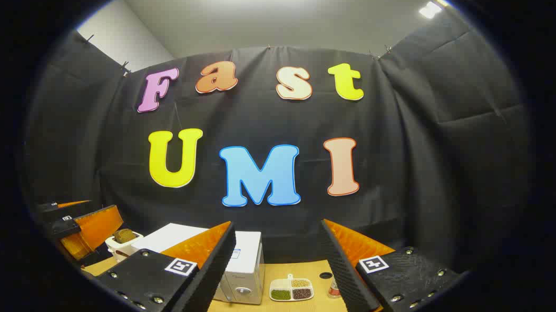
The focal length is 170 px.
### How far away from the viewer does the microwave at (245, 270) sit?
Depth: 0.329 metres.

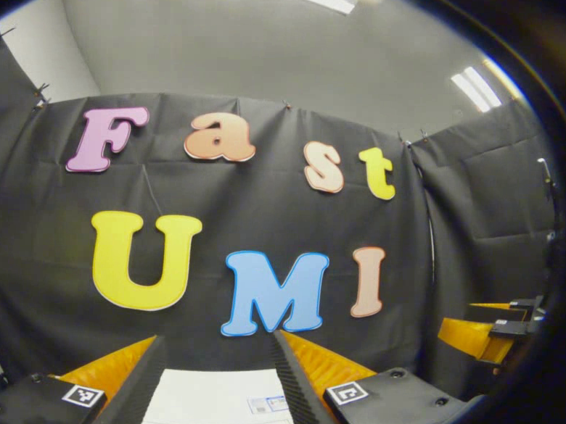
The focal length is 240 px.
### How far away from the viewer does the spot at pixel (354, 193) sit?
Depth: 0.984 metres.

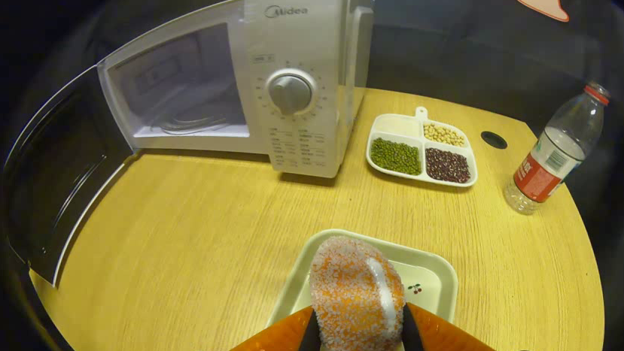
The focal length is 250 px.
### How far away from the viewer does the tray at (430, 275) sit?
Depth: 0.188 metres.

